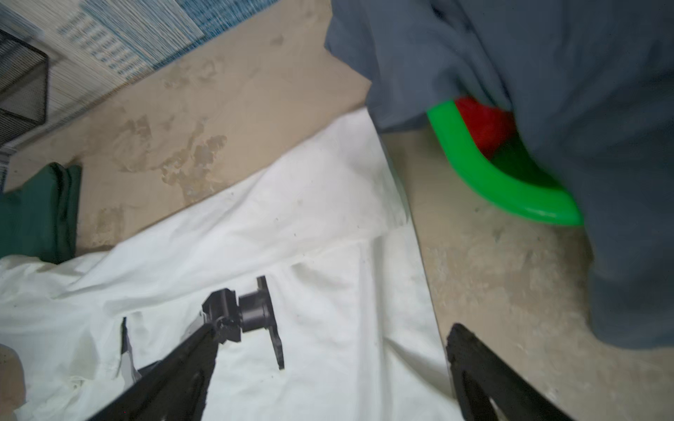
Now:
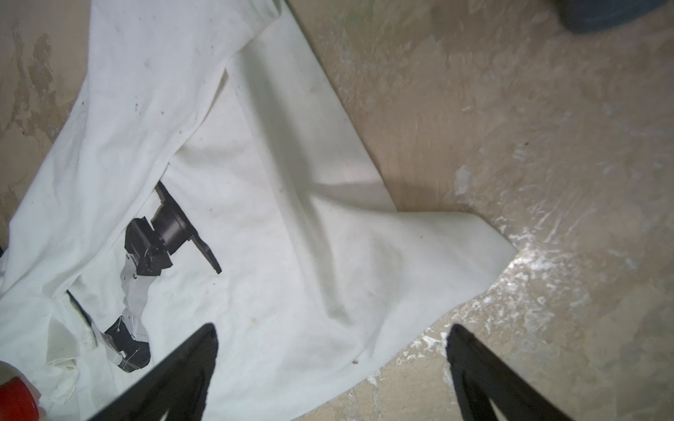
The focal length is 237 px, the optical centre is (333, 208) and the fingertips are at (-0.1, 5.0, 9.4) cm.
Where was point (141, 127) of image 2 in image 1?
[274, 236]
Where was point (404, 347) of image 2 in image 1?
out of view
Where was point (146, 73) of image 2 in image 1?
[296, 206]
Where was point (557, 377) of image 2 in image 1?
out of view
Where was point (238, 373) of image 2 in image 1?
out of view
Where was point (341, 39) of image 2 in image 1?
[441, 257]
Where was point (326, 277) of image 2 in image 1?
out of view
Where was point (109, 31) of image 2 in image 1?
[284, 173]
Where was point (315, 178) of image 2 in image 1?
[394, 336]
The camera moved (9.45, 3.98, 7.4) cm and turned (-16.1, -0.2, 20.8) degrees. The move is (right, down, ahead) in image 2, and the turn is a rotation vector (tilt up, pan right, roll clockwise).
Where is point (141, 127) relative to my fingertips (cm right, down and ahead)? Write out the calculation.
Same point in image 1: (274, 236)
Lens distortion: small
With the camera's turn undone = (274, 236) rotated by (16.1, 0.2, -20.8) degrees = (277, 189)
Parallax in x = 277 - 141 = 136 px
Pixels from centre = 277 - 333 = -56 px
Depth = (focal length * move right - pixels from centre * move ahead) / parallax = (237 * 9.45 - (-56) * 7.4) / 136 = (2239.65 - (-414.4)) / 136 = 2654.05 / 136 = 19.5 cm
Right of the camera ~ -15.8 cm
Down from the camera ~ -6.3 cm
From the fingertips = (right, down, depth) - fingertips = (-15.8, -6.3, 19.5) - (-0.1, 5.0, 9.4) = (-15.7, -11.3, 10.1) cm
Is that point where the fingertips would close? no
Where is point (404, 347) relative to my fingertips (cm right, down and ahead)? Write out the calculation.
Same point in image 1: out of view, so can't triangulate
Depth ~ 16.5 cm
Right of the camera ~ 5.0 cm
Down from the camera ~ 9.1 cm
From the fingertips = (right, down, depth) - fingertips = (5.0, 9.1, 16.5) - (-0.1, 5.0, 9.4) = (5.1, 4.1, 7.1) cm
Is that point where the fingertips would close? no
